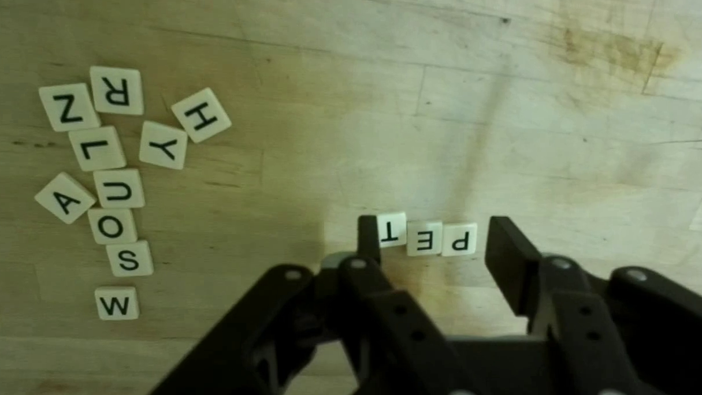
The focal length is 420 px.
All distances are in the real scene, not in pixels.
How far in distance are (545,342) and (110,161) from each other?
0.184 meters

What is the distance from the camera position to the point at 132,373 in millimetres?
244

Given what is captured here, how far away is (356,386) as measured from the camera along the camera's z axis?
0.861 feet

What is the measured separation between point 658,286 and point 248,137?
0.528 feet

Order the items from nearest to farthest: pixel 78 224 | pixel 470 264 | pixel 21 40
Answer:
pixel 21 40
pixel 78 224
pixel 470 264

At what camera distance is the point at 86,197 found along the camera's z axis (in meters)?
0.195

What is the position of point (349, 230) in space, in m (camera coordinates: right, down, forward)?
(-0.001, 0.017, 0.219)

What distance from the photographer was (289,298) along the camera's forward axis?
107 mm

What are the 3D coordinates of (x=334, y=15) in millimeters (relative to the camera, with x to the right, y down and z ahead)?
(-7, -76, 177)

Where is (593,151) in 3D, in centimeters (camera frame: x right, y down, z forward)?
(12.2, -2.4, 21.3)

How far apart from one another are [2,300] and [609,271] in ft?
1.079

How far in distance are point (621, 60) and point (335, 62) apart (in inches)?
5.22

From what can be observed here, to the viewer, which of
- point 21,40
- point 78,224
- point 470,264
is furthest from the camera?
point 470,264

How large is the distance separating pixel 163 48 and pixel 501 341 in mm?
167

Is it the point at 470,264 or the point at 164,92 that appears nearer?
the point at 164,92

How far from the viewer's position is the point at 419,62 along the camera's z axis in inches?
7.39

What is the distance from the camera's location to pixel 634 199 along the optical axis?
0.227 metres

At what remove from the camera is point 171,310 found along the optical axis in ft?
0.751

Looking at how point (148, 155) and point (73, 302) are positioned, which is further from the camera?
point (73, 302)

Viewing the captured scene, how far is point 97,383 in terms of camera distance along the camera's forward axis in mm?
244

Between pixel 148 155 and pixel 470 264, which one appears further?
pixel 470 264

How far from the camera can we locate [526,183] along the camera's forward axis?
217mm

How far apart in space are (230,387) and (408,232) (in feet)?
0.495
